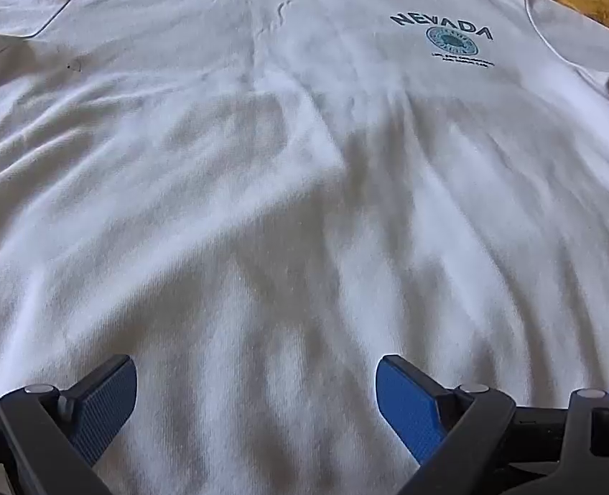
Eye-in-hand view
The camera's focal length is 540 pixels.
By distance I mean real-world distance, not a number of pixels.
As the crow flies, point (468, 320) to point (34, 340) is 17 centimetres.
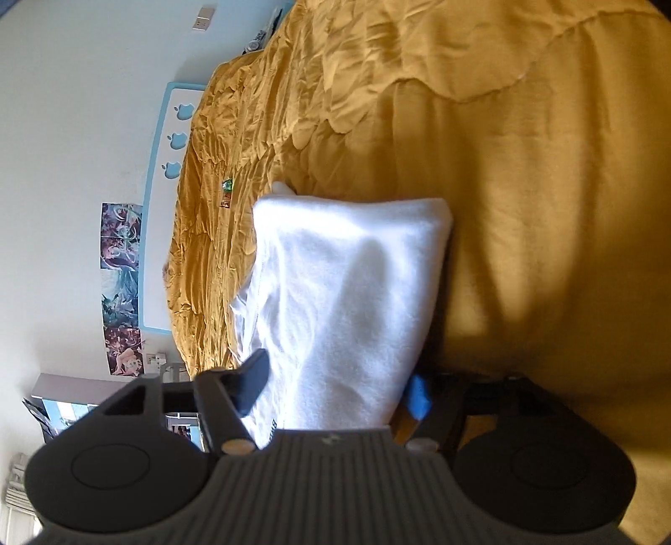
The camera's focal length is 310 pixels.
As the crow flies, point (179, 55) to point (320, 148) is 186 centimetres.
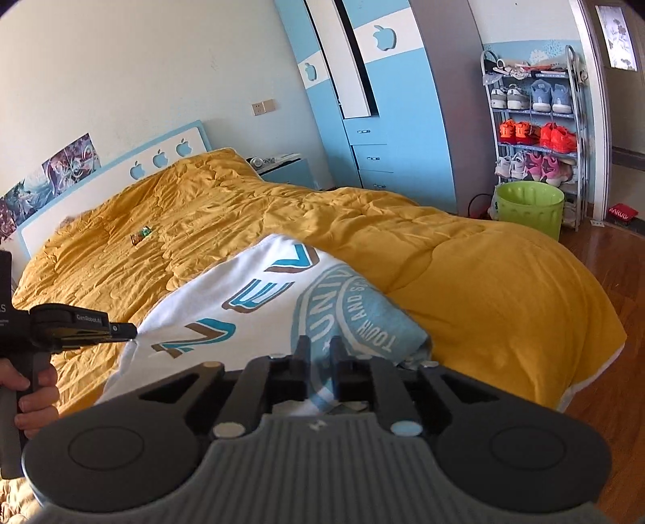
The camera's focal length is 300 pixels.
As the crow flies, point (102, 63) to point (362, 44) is 172 centimetres.
